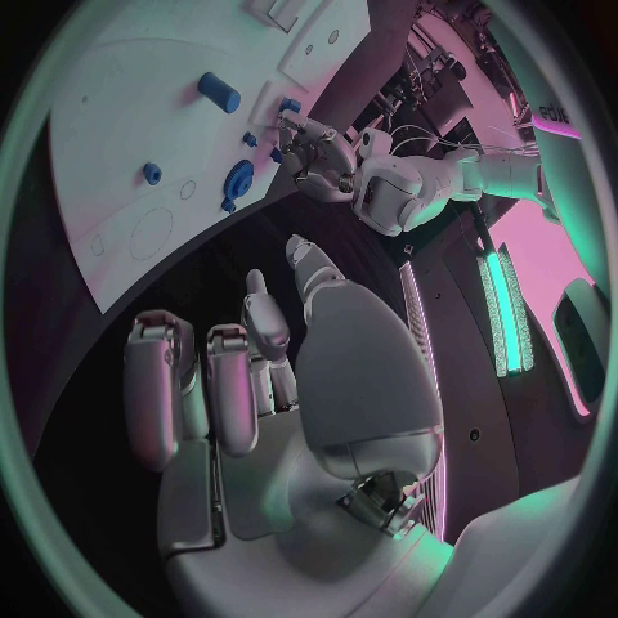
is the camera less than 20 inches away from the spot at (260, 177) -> Yep.
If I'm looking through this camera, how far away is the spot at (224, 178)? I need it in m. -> 0.217 metres.
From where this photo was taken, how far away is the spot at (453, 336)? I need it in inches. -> 47.7 inches.
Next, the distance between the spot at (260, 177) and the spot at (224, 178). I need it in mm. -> 115 millimetres.
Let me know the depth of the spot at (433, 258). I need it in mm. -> 2048 millimetres.
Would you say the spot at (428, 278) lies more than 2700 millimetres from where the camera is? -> Nope.
